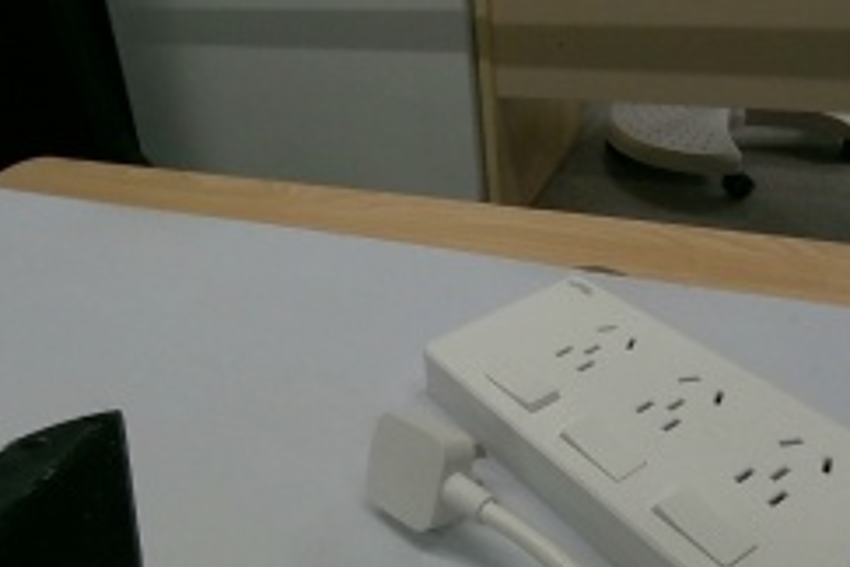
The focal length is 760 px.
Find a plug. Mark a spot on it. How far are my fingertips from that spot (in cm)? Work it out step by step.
Where the fingertips would meet: pixel (485, 429), depth ≈ 11.2 cm
Plug: pixel (425, 449), depth ≈ 25.6 cm
Ahead = object depth − fingertip depth = 25.6 − 11.2 = 14.4 cm
Right of the fingertips ≈ -0.9 cm
Down from the fingertips ≈ 1.5 cm
Total distance = √(ahead² + right² + down²) = √(14.4² + (-0.9)² + 1.5²) = 14.5 cm
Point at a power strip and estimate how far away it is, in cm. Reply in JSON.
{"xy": [708, 481], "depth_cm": 24.3}
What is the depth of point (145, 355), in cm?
38.0
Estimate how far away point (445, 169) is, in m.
1.59
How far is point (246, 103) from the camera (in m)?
1.67
